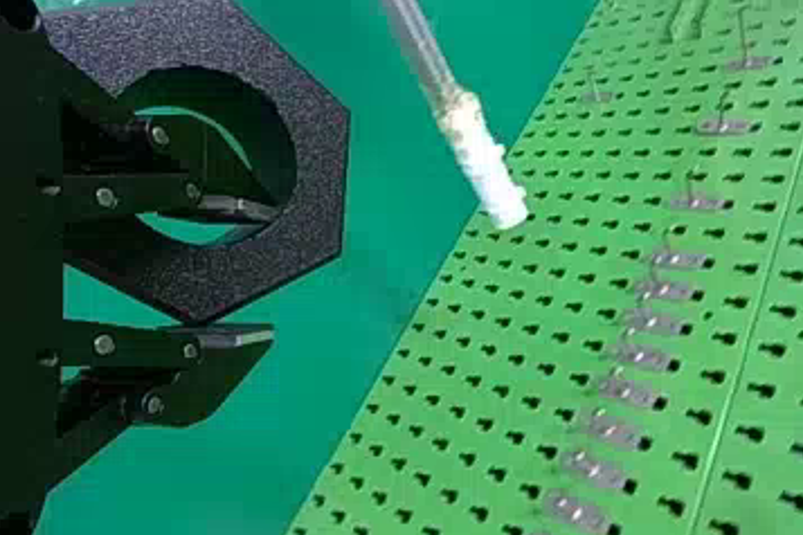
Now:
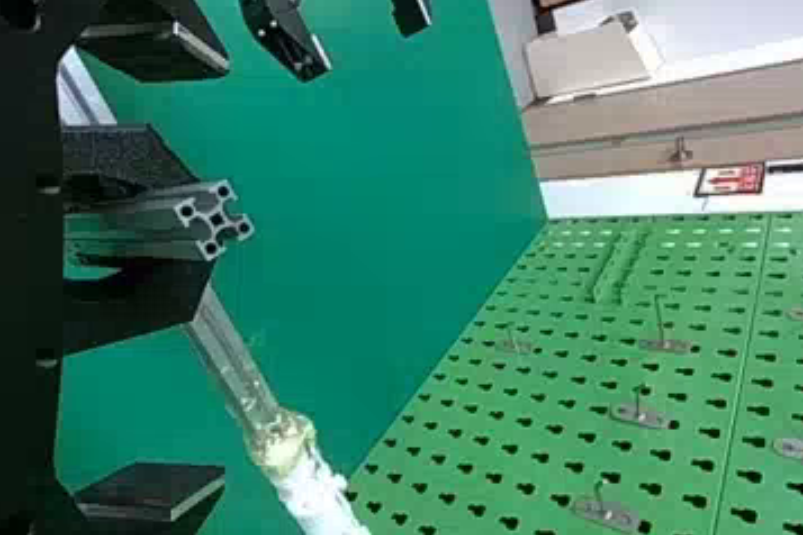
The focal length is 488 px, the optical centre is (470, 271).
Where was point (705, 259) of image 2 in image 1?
out of view
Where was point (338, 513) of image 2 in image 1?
[501, 174]
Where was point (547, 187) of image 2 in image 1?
out of view
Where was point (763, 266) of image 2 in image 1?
out of view
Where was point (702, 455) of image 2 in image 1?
[782, 145]
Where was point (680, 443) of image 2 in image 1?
[761, 141]
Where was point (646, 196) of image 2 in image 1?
out of view
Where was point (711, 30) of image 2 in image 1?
out of view
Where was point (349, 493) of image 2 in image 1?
[472, 232]
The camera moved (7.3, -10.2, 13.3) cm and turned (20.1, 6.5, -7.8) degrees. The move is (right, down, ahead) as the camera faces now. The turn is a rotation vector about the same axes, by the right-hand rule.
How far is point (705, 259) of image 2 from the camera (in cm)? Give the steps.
Same point in image 1: out of view, so can't triangulate
Depth ≈ 92.4 cm
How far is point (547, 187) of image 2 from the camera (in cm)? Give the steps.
Same point in image 1: out of view, so can't triangulate
Depth ≈ 170.3 cm
